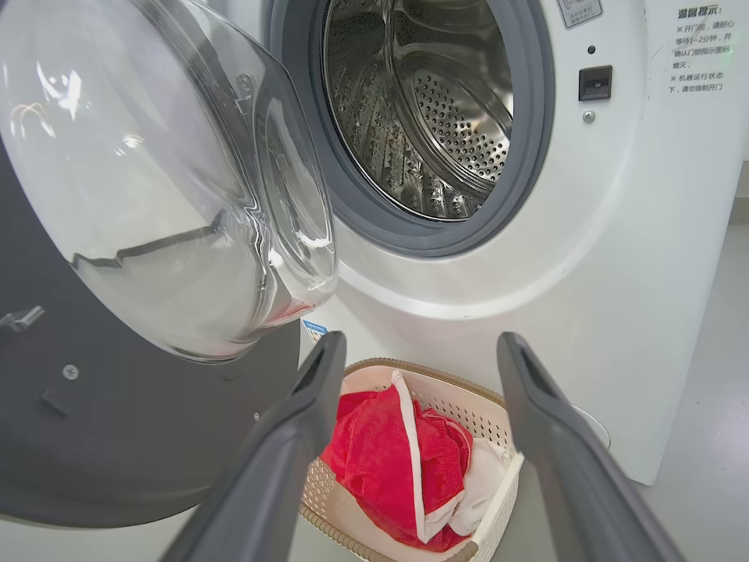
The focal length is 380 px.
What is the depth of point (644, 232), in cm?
29.0
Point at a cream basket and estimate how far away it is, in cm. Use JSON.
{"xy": [463, 400], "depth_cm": 50.4}
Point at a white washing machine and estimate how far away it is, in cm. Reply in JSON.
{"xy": [550, 243], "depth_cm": 36.1}
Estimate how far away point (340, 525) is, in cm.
47.3
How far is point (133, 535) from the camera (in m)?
0.555
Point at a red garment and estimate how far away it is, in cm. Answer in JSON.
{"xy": [369, 451], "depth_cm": 45.5}
